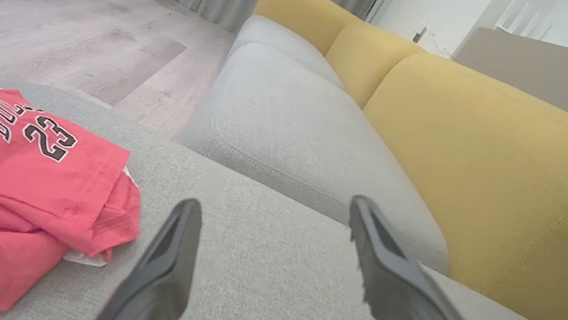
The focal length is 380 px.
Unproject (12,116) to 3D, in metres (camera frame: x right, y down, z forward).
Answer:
(-0.180, -0.029, 0.245)

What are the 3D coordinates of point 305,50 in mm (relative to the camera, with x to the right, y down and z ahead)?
(120, -613, 2175)

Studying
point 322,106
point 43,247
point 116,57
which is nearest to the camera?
point 43,247

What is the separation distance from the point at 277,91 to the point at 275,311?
725mm

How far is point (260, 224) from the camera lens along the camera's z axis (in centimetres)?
38.1

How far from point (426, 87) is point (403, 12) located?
1.71 m

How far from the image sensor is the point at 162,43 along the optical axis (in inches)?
83.44

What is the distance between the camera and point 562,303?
2.300 feet

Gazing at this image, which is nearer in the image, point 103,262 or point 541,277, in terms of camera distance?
point 103,262

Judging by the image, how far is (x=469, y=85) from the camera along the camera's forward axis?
108.7cm

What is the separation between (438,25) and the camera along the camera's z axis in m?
2.15

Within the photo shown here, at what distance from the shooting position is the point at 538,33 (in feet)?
5.84

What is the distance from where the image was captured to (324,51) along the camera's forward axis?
2792 mm

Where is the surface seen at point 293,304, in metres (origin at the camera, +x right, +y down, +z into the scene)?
(0.008, 0.116, 0.298)

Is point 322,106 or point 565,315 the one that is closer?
point 565,315

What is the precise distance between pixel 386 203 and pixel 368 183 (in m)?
0.05

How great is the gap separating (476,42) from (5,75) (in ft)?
6.00

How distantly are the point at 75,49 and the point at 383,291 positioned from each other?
1.65 metres

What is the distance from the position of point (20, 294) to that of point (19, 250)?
0.94 inches

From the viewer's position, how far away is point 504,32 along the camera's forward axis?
5.245 ft

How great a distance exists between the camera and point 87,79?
1286 millimetres

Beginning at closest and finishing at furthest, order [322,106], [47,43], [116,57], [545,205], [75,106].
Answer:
[75,106], [545,205], [322,106], [47,43], [116,57]
